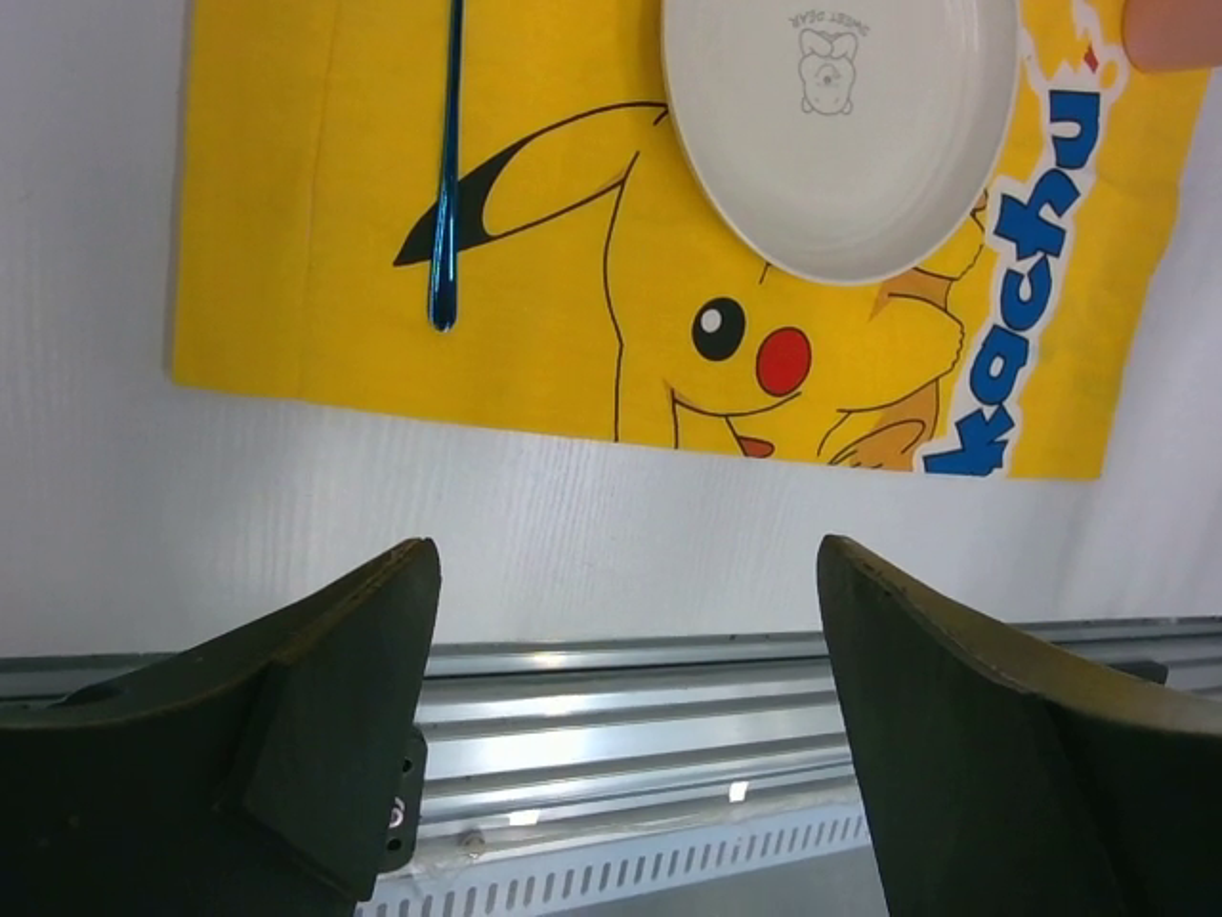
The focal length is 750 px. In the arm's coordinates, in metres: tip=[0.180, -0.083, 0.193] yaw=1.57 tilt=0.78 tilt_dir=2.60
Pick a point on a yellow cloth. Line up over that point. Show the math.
Yellow cloth: pixel (978, 363)
Spot straight below the gripper: (431, 423)
Offset right in the image ≈ 0.318 m
Offset up in the image ≈ 0.010 m
Image right, in the arm's axes = (cos(yaw), sin(yaw)) = (cos(1.57), sin(1.57)) = (0.001, 1.000)
Image up, in the arm's axes = (-sin(yaw), cos(yaw)) = (-1.000, 0.001)
Move = offset right · image right + offset up · image up = 0.318 · (0.001, 1.000) + 0.010 · (-1.000, 0.001) = (-0.010, 0.318) m
Target = tip + move = (0.180, -0.083) + (-0.010, 0.318) = (0.170, 0.235) m
Distance to move = √((-0.010)² + 0.318²) = 0.318 m
Lined up to begin with (within 0.02 m)? 0.318 ≥ 0.02, so no
